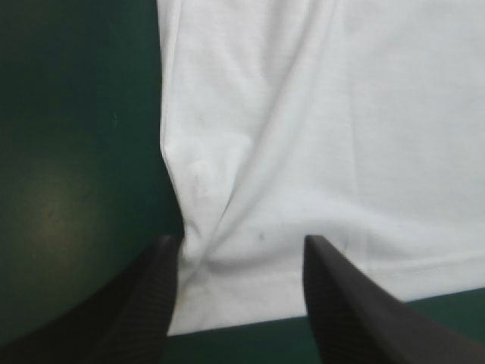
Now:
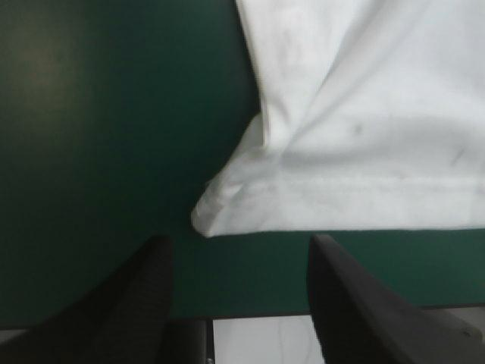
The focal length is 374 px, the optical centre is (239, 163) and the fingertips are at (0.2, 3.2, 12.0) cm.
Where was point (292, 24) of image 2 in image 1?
[199, 171]
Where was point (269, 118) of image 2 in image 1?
[187, 236]
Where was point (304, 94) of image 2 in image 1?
[209, 215]
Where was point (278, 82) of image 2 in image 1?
[192, 210]
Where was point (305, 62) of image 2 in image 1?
[208, 194]
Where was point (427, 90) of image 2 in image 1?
[305, 201]
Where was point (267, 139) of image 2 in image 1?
[185, 250]
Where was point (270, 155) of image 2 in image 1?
[189, 262]
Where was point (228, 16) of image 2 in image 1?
[158, 173]
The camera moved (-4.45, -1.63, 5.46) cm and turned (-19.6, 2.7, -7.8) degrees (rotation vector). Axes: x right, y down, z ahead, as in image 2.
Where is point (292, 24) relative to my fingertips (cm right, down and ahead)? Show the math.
Match in image 1: (199, 171)
Lens distortion: small
Without the rotation = (199, 171) rotated by (19.6, -2.7, 7.8) degrees = (187, 31)
Shift in x = 187 - 292 = -105 px
Pixels from centre = 187 - 239 = -52 px
Depth = (focal length · move right - pixels from centre · move ahead) / shift = (374 · (-4.45) - (-52) · 5.46) / (-105) = (-1664.3 - (-283.92)) / (-105) = -1380.38 / (-105) = 13.1 cm
Right of the camera = (x - centre x) · depth / focal length = (292 - 239) · 13.1 / 374 = 1.9 cm
Down from the camera = (y - centre y) · depth / focal length = (24 - 163) · 13.1 / 374 = -4.9 cm
From the fingertips = (right, down, depth) - fingertips = (1.9, -4.9, 13.1) - (0.2, 3.2, 12.0) = (1.7, -8.1, 1.1) cm
Between the fingers? no
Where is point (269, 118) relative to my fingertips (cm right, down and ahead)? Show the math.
Match in image 1: (187, 236)
Lens distortion: small
Without the rotation = (187, 236) rotated by (19.6, -2.7, 7.8) degrees = (168, 98)
Shift in x = 168 - 269 = -101 px
Pixels from centre = 168 - 239 = -71 px
Depth = (focal length · move right - pixels from centre · move ahead) / shift = (374 · (-4.45) - (-71) · 5.46) / (-101) = (-1664.3 - (-387.66)) / (-101) = -1276.64 / (-101) = 12.6 cm
Right of the camera = (x - centre x) · depth / focal length = (269 - 239) · 12.6 / 374 = 1.0 cm
Down from the camera = (y - centre y) · depth / focal length = (118 - 163) · 12.6 / 374 = -1.5 cm
From the fingertips = (right, down, depth) - fingertips = (1.0, -1.5, 12.6) - (0.2, 3.2, 12.0) = (0.8, -4.7, 0.6) cm
Between the fingers? no
